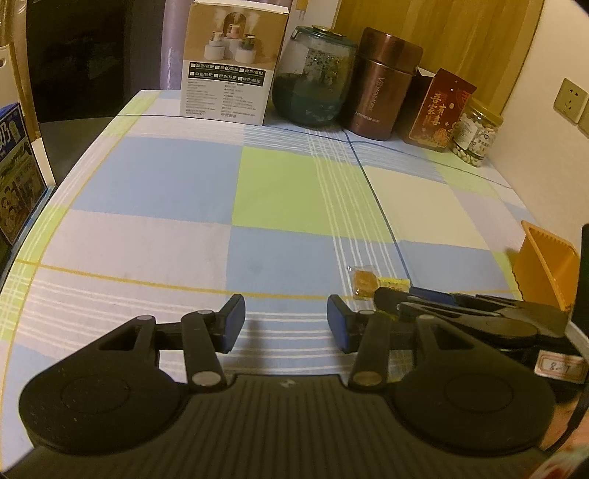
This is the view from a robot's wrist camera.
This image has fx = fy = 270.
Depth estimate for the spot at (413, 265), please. Estimated at 10.5 in.
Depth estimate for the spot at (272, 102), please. Estimated at 18.1 in.
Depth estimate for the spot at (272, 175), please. Estimated at 12.5 in.
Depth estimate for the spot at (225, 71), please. Estimated at 12.9 in.
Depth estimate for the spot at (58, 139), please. Estimated at 20.3 in.
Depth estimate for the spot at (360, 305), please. Estimated at 8.6 in.
